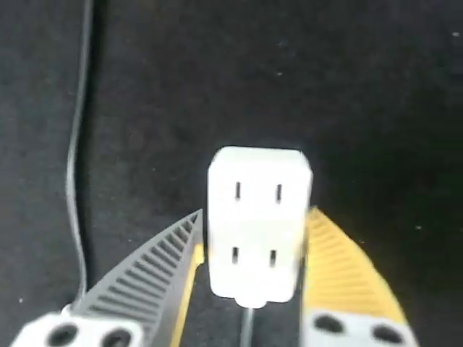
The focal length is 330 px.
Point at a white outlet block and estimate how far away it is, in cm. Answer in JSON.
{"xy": [260, 181], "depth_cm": 11.3}
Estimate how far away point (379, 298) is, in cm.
8.4
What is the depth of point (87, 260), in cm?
17.7
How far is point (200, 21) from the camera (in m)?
0.14
